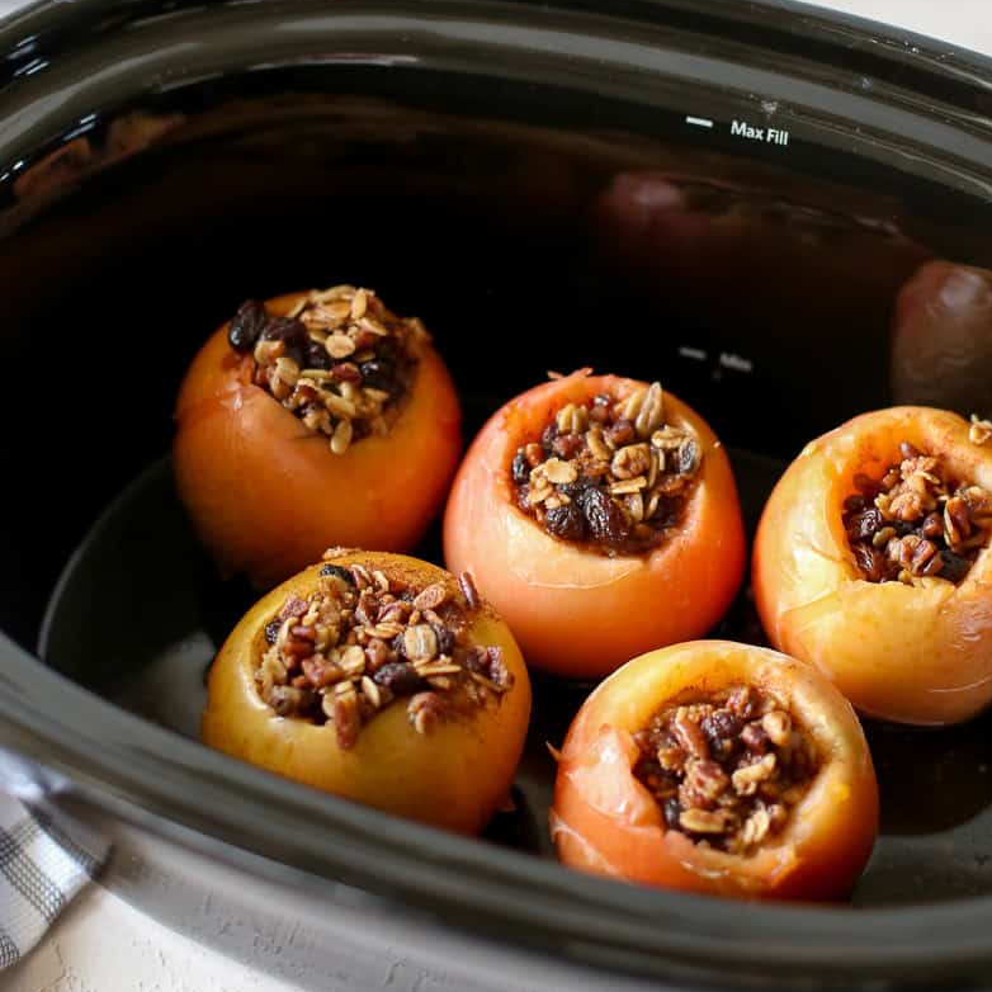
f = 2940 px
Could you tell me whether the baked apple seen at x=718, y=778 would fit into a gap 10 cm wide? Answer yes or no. yes
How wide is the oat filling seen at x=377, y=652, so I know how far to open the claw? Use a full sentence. Side to side, the width of the oat filling seen at x=377, y=652 is about 5.8 cm.
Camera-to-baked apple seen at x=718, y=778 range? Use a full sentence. The baked apple seen at x=718, y=778 has a depth from the camera of 66.9 cm.
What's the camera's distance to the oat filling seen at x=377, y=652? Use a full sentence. The camera sees the oat filling seen at x=377, y=652 at a depth of 70.4 cm.
